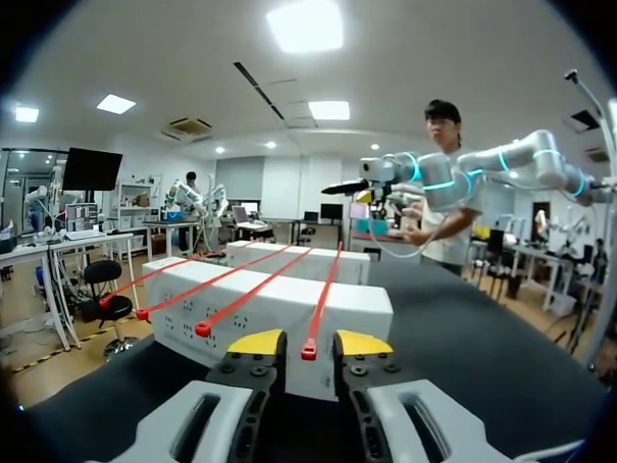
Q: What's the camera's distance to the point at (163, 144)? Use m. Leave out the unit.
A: 4.063
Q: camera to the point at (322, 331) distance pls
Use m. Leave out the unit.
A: 0.161
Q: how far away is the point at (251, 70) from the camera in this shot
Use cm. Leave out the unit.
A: 198.3
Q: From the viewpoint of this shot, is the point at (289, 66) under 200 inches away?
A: Yes
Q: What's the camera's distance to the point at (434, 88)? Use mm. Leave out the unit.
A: 1896
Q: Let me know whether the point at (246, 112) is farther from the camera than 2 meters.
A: Yes
